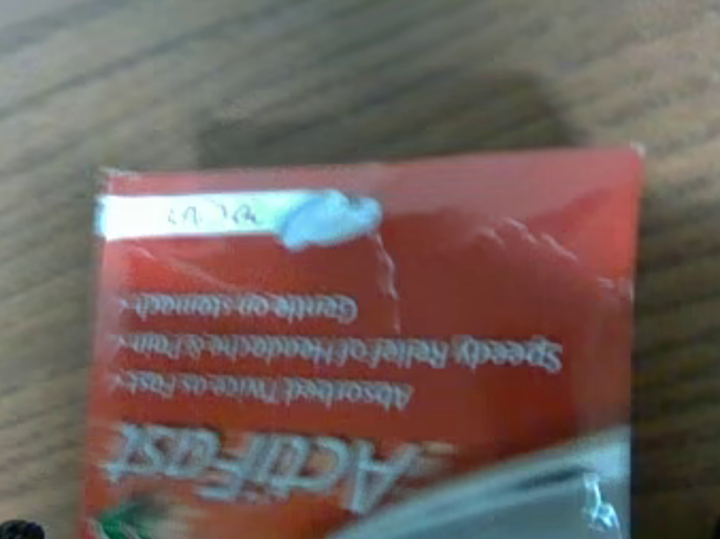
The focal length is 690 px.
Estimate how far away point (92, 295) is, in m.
0.14
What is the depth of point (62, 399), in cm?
13.7
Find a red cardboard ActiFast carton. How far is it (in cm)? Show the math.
Position in the image: (354, 525)
Opposite edges: (90, 420), (627, 420)
Span in pixels = 627 - 90 = 537 px
Actual span: about 6.7 cm
Depth = focal length * actual span / span in pixels = 690 * 6.7 / 537 = 8.6 cm
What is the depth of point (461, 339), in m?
0.08
